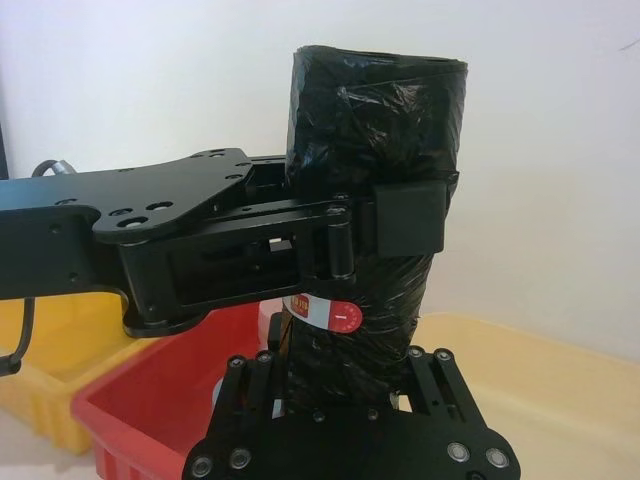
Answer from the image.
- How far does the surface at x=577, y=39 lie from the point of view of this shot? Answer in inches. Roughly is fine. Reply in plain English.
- In this image, the depth of the surface at x=577, y=39 is roughly 13 inches.
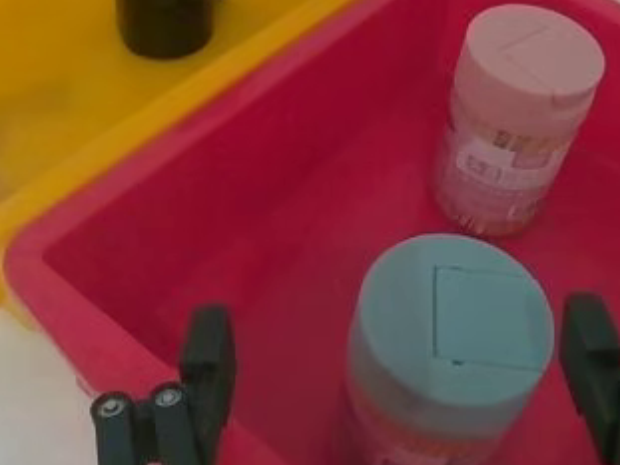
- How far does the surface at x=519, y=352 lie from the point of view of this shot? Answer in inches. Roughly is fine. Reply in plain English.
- In this image, the depth of the surface at x=519, y=352 is roughly 7 inches.
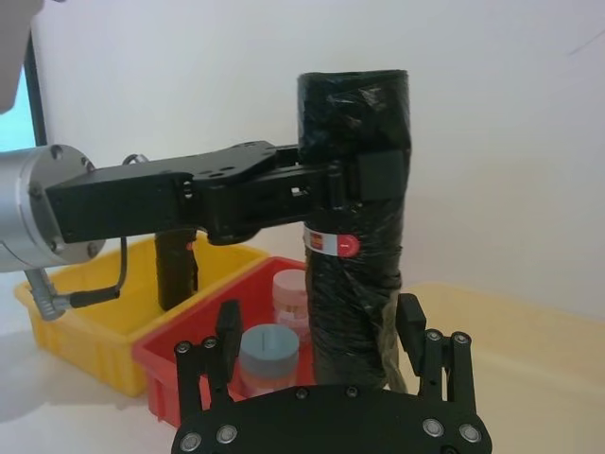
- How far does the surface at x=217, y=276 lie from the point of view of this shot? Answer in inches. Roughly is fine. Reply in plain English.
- In this image, the depth of the surface at x=217, y=276 is roughly 21 inches.
